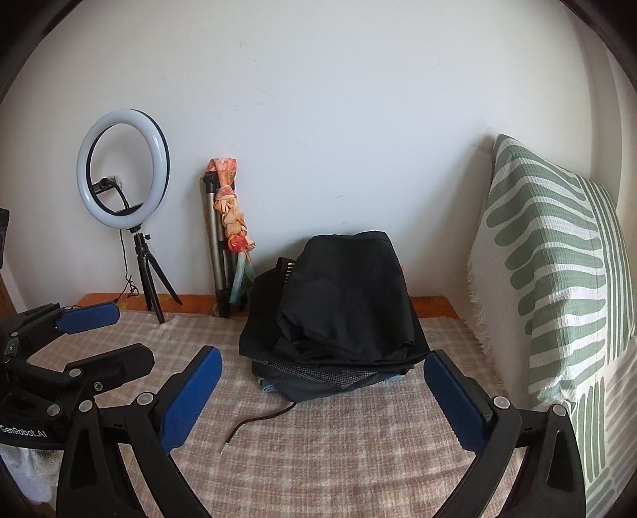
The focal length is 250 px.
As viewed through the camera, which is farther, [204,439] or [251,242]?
[251,242]

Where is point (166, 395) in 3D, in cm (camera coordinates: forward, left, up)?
(6.5, 5.4, -4.1)

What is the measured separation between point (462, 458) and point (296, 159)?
1.840ft

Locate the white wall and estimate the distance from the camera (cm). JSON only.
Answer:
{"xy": [318, 99], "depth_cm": 36.3}

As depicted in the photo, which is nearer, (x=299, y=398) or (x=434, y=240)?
(x=299, y=398)

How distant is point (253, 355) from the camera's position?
12.18 inches

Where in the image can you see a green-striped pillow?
(557, 259)

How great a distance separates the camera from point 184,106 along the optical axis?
0.349 metres

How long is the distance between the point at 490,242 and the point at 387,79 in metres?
0.365

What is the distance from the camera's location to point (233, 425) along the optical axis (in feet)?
0.941

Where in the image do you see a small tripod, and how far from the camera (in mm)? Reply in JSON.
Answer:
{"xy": [141, 250], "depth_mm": 424}

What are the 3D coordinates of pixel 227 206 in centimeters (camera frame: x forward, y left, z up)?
(40.4, 16.8, 12.4)

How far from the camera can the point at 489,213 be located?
0.381 m

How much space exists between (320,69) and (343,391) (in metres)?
0.543

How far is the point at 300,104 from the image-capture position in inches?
14.45

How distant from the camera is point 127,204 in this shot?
0.371m

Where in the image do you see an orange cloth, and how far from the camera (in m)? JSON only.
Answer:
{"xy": [233, 210], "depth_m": 0.402}

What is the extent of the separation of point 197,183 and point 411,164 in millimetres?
435

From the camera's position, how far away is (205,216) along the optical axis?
0.475 metres

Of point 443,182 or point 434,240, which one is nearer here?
point 443,182

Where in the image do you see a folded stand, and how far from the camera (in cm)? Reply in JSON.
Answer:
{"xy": [219, 255], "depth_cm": 44.0}

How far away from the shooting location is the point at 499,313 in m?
0.363

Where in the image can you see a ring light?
(123, 169)
